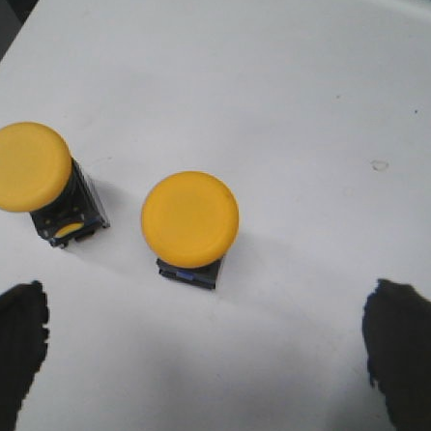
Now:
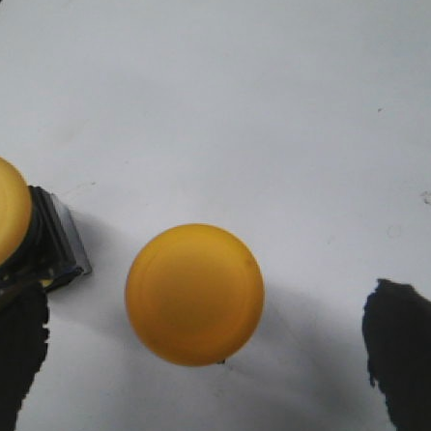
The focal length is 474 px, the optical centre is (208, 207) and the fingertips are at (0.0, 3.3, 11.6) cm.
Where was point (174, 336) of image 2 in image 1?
[175, 245]
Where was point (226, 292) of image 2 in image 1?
[212, 215]
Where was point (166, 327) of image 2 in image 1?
[170, 239]
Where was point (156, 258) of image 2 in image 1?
[162, 194]
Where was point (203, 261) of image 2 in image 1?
[196, 195]
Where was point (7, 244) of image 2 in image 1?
[54, 188]
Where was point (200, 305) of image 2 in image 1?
[193, 225]
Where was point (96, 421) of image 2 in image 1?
[115, 340]
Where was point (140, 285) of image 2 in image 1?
[151, 212]
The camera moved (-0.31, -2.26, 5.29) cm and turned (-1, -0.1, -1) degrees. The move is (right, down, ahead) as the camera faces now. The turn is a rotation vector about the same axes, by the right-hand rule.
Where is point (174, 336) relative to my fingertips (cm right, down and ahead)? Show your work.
Same point in image 1: (175, 245)
Lens distortion: small
Corrected for the turn = (175, 245) rotated by (1, 0.1, 1) degrees = (175, 236)
Shift in y = 236 - 336 = -100 px
Pixels from centre = 236 - 207 = 29 px
Depth = (focal length × move down - pixels from centre × move ahead) / shift = (474 × (-2.26) - 29 × 5.29) / (-100) = (-1071.24 - 153.41) / (-100) = -1224.65 / (-100) = 12.2 cm
Right of the camera = (x - centre x) × depth / focal length = (174 - 208) × 12.2 / 474 = -0.9 cm
Down from the camera = (y - centre y) × depth / focal length = (336 - 207) × 12.2 / 474 = 3.3 cm
Offset = (right, down, depth) - fingertips = (-0.9, 3.3, 12.2) - (0.0, 3.3, 11.6) = (-0.9, 0.0, 0.6) cm
If I closed now, would that point be between the fingertips? maybe
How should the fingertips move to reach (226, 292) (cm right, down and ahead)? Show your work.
Same point in image 1: (212, 215)
Lens distortion: small
Corrected for the turn = (212, 215) rotated by (1, 0.1, 1) degrees = (213, 207)
Shift in y = 207 - 292 = -85 px
Pixels from centre = 207 - 207 = 0 px
Depth = (focal length × move down - pixels from centre × move ahead) / shift = (474 × (-2.26) - 0 × 5.29) / (-85) = (-1071.24 - 0) / (-85) = -1071.24 / (-85) = 12.6 cm
Right of the camera = (x - centre x) × depth / focal length = (226 - 208) × 12.6 / 474 = 0.5 cm
Down from the camera = (y - centre y) × depth / focal length = (292 - 207) × 12.6 / 474 = 2.3 cm
Offset = (right, down, depth) - fingertips = (0.5, 2.3, 12.6) - (0.0, 3.3, 11.6) = (0.5, -1.0, 1.0) cm
If I closed now, would that point be between the fingertips? maybe
